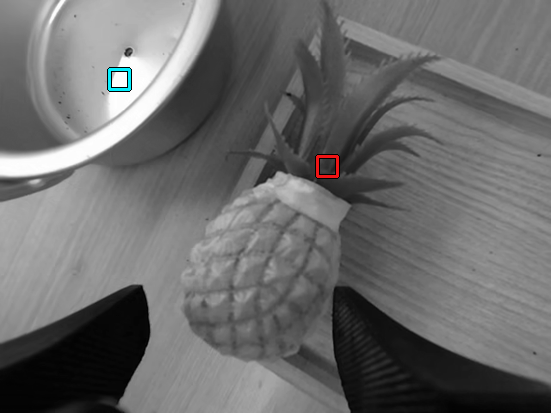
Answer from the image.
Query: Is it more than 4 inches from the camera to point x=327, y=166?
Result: yes
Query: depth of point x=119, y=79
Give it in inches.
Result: Maybe 7.8 inches.
